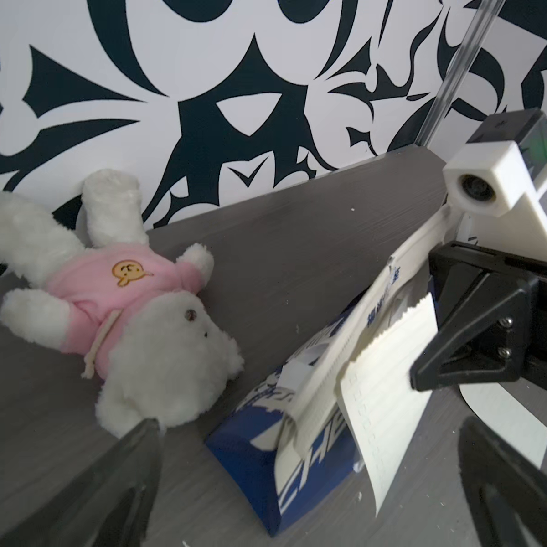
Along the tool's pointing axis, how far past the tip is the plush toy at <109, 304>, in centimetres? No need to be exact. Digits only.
19
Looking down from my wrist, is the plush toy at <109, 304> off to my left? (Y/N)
Y
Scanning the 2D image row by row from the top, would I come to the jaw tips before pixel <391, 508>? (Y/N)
Y
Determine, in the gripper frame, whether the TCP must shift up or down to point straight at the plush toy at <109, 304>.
down
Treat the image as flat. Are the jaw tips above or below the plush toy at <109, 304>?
below
